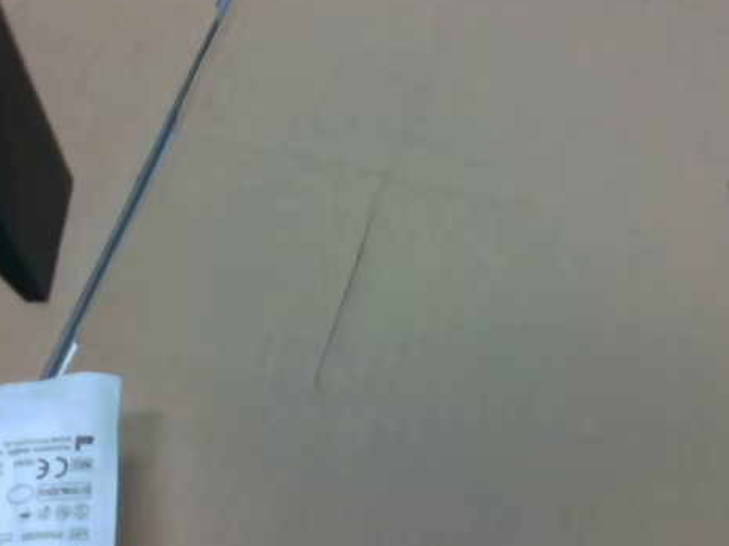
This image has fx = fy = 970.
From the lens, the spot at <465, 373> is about 271 millimeters away.
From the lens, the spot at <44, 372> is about 277 millimeters away.
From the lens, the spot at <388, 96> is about 330 millimeters away.
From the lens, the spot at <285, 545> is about 247 millimeters away.
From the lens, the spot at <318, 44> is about 345 millimeters away.
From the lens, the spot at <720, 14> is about 344 millimeters away.
